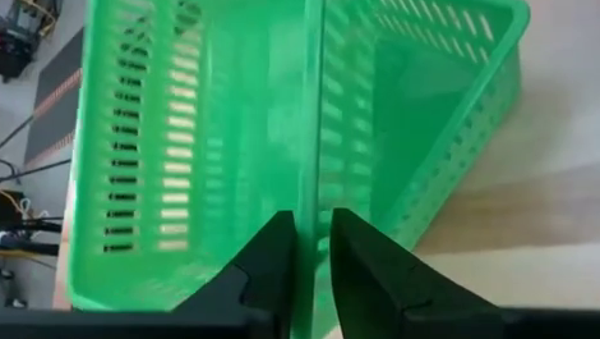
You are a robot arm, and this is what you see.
Tell me the distance from the viewpoint to the surface at x=512, y=211.
A) 18.2 cm
B) 55.1 cm
C) 31.7 cm
A
What is the distance between the camera and the surface at x=81, y=269?
A) 4.9 cm
B) 2.6 cm
C) 17.2 cm
D) 9.2 cm
C
How far apart are the surface at x=596, y=246 and the surface at x=217, y=170 in real space, point to point?
A) 7.5 cm
B) 16.3 cm
B
Tell me the distance from the camera to the surface at x=310, y=39.
A) 10.1 cm
B) 20.8 cm
A
